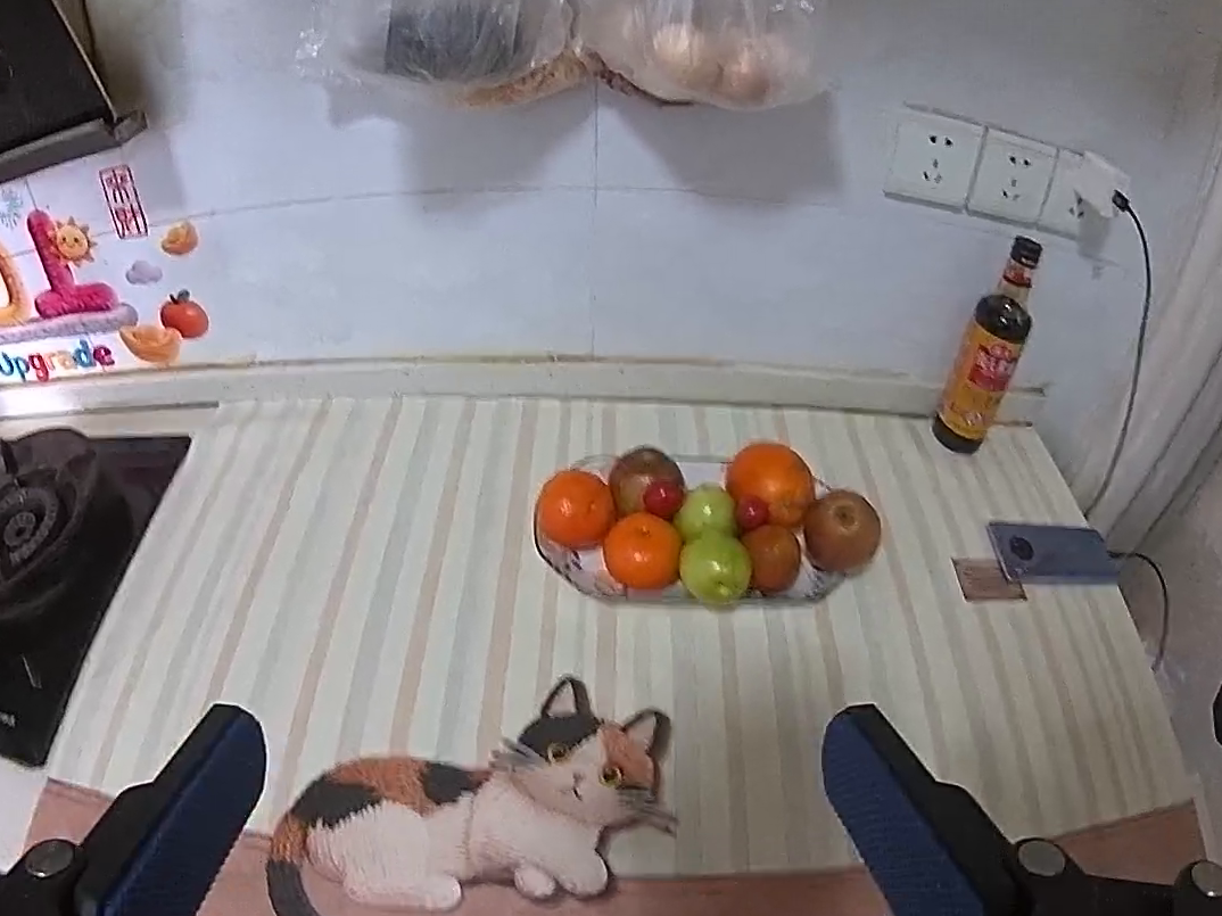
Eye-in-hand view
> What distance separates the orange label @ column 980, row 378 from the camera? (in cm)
Roughly 59.5 centimetres
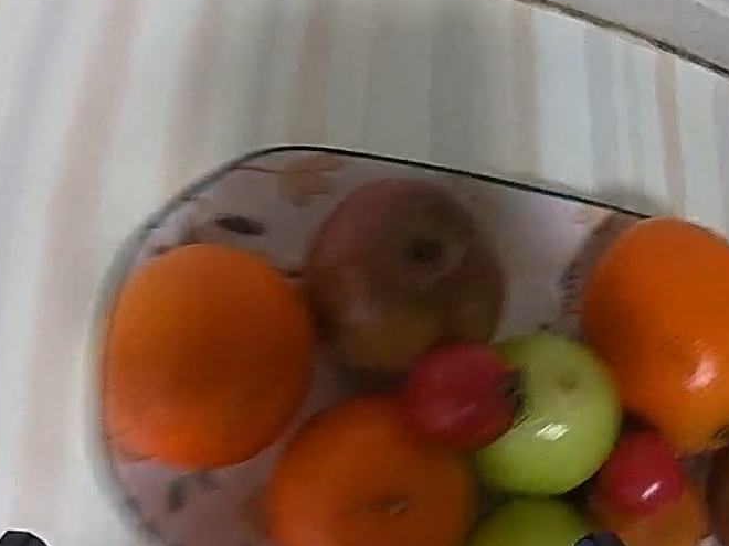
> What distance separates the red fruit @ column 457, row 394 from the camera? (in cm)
Roughly 17.5 centimetres
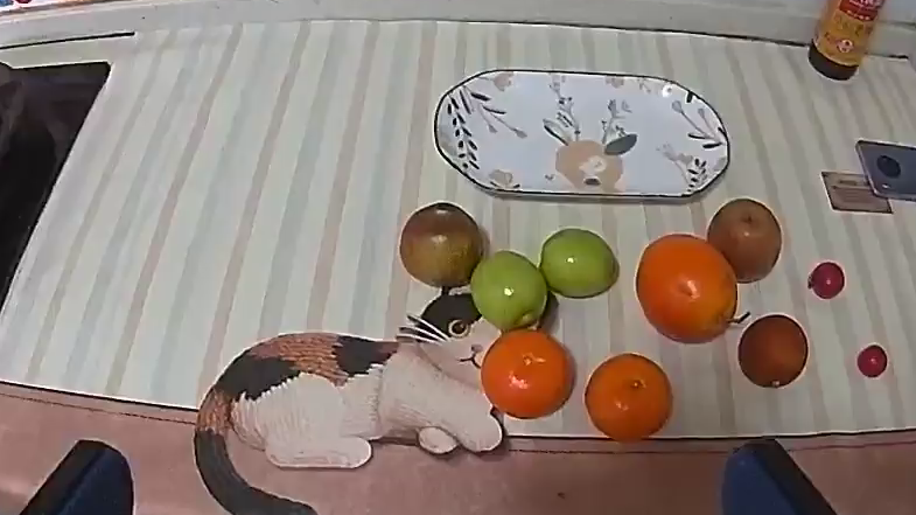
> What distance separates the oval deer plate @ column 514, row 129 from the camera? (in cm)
Roughly 67.0 centimetres
